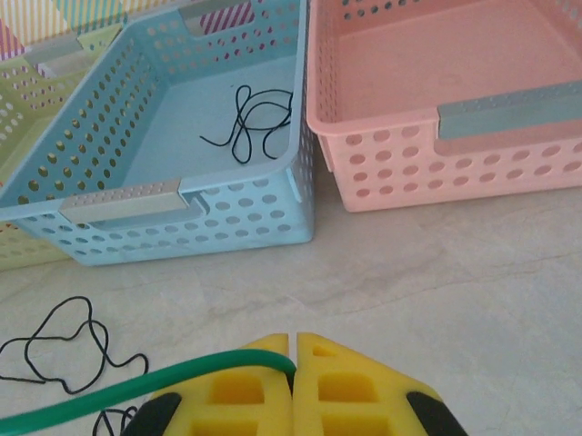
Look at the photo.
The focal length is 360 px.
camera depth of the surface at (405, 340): 19.0 centimetres
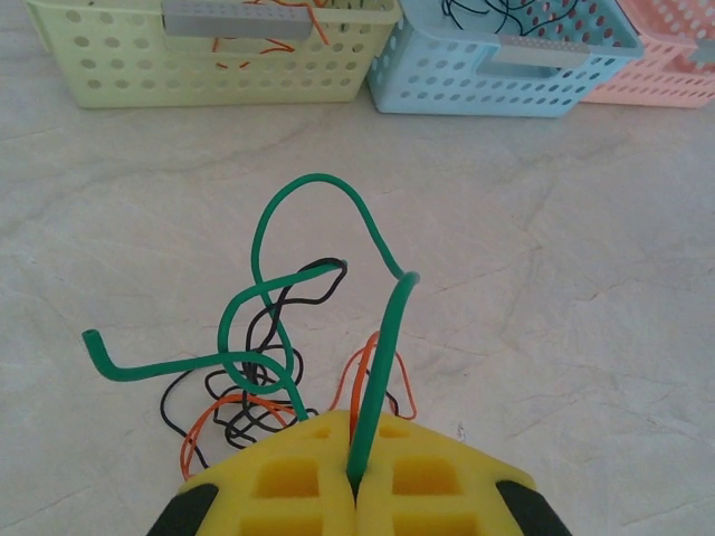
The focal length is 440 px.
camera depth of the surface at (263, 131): 30.6 centimetres
